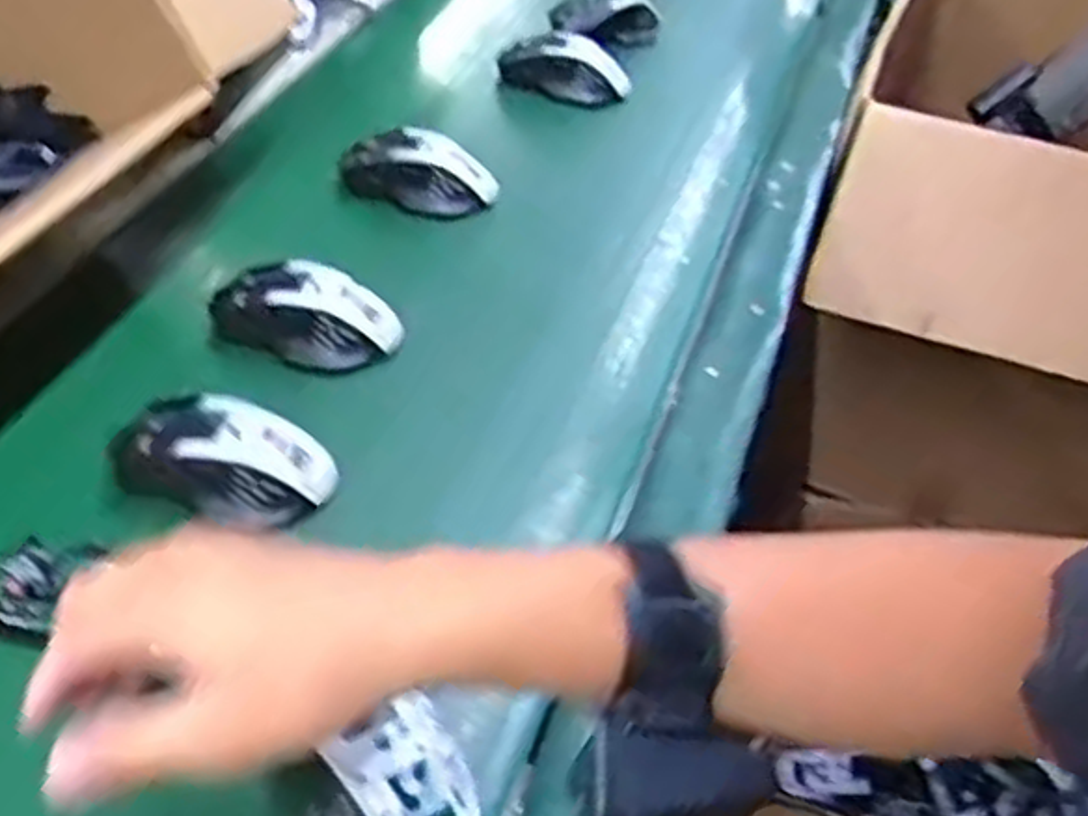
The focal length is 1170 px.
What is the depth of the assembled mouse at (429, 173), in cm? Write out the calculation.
Edges: (347, 149), (497, 198)
True size ≈ 11.8 cm
Apparent size = √((497 - 347)² + (198 - 149)²) = 158 px
Depth = focal length · true size / apparent size = 1170 · 11.8 / 158 = 87.4 cm
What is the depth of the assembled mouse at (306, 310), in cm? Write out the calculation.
Edges: (226, 283), (398, 351)
True size ≈ 11.4 cm
Apparent size = √((398 - 226)² + (351 - 283)²) = 185 px
Depth = focal length · true size / apparent size = 1170 · 11.4 / 185 = 72.1 cm
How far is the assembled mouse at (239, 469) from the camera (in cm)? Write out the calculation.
Edges: (126, 424), (333, 496)
True size ≈ 11.7 cm
Apparent size = √((333 - 126)² + (496 - 424)²) = 219 px
Depth = focal length · true size / apparent size = 1170 · 11.7 / 219 = 62.5 cm
